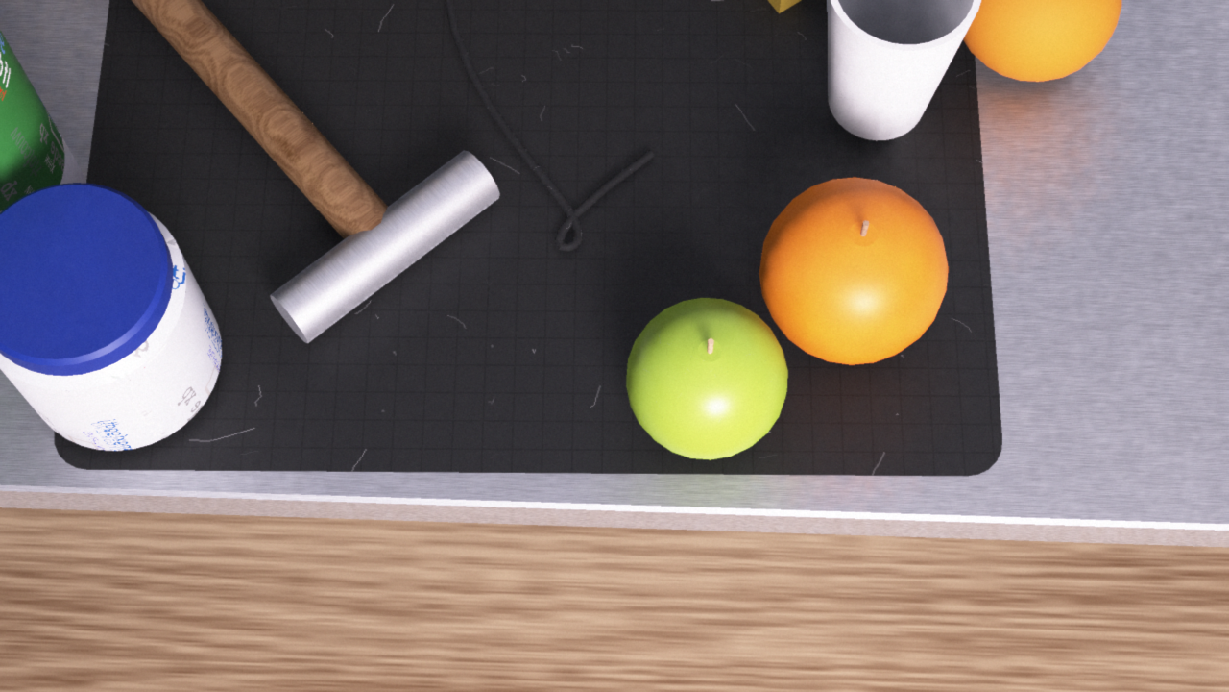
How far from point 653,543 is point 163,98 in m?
0.688

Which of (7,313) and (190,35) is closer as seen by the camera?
(7,313)

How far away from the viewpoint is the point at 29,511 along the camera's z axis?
1487 millimetres

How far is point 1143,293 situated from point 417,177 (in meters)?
0.336

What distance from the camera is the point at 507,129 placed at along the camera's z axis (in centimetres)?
87.9

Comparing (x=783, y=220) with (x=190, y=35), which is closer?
(x=783, y=220)

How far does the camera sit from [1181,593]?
1.457 metres

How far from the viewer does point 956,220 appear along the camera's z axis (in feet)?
2.838

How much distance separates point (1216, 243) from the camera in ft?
2.823

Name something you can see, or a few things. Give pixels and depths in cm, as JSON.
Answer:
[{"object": "cup", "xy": [885, 72], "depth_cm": 81.0}]

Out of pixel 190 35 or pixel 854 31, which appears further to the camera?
pixel 190 35

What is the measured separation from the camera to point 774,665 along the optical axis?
4.716 feet

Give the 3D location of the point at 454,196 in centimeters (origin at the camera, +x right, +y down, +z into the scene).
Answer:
(-7.2, -6.7, 84.3)

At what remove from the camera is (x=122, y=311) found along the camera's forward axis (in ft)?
2.433

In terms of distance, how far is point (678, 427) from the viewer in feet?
2.551

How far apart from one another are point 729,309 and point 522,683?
711 millimetres

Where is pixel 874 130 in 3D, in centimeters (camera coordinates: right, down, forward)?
(12.0, -10.0, 87.0)

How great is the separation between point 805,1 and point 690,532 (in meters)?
0.649
